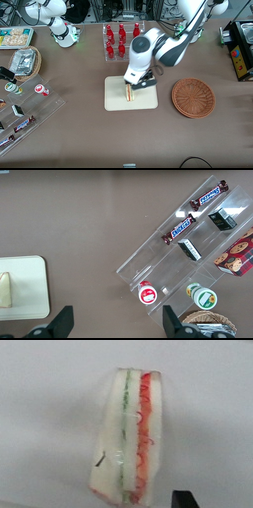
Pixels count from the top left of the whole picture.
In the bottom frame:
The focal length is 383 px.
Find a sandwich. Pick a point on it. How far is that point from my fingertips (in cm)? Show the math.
Where the fingertips would meet: at (62, 495), depth ≈ 16.3 cm
Sandwich: at (132, 437), depth ≈ 40.3 cm
Ahead = object depth - fingertip depth = 40.3 - 16.3 = 24.0 cm
Right of the fingertips ≈ 5.7 cm
Down from the fingertips ≈ 1.5 cm
Straight-line distance = sqrt(ahead^2 + right^2 + down^2) = sqrt(24.0^2 + 5.7^2 + 1.5^2) = 24.7 cm
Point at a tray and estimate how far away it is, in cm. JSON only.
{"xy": [24, 377], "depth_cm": 41.7}
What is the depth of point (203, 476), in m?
0.430
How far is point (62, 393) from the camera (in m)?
0.420
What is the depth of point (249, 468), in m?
0.428
